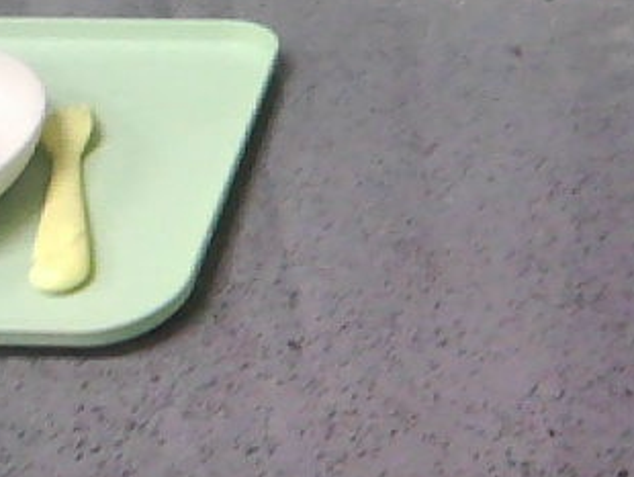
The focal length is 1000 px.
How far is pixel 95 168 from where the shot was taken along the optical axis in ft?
1.56

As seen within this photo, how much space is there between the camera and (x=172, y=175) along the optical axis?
0.47 m

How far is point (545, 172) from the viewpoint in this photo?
17.73 inches

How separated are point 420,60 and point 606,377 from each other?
263 millimetres

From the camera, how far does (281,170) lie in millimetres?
467

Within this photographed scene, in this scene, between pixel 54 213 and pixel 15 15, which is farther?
pixel 15 15

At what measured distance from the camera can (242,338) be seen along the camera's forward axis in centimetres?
37.0

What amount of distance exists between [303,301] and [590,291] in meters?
0.11

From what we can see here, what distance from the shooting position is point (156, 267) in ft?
1.33

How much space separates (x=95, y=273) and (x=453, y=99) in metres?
0.21

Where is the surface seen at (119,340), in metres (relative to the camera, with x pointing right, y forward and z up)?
(-0.072, 0.374, -0.038)

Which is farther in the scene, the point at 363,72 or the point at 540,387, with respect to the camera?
the point at 363,72

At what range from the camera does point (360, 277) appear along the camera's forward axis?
1.300ft

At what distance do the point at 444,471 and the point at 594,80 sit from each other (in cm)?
28.2

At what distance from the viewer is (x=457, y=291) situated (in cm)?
38.3

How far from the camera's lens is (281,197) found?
0.45 metres

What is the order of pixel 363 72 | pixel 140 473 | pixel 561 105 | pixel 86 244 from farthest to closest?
pixel 363 72 → pixel 561 105 → pixel 86 244 → pixel 140 473

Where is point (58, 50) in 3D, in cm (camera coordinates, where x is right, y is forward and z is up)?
(-14.4, 58.7, 10.5)

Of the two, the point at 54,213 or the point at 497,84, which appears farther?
the point at 497,84

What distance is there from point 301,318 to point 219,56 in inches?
9.28

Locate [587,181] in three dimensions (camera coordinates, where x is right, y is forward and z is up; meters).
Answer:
(0.120, 0.443, 0.025)

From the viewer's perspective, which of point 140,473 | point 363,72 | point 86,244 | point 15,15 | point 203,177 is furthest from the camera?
point 15,15

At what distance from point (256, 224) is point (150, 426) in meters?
0.12
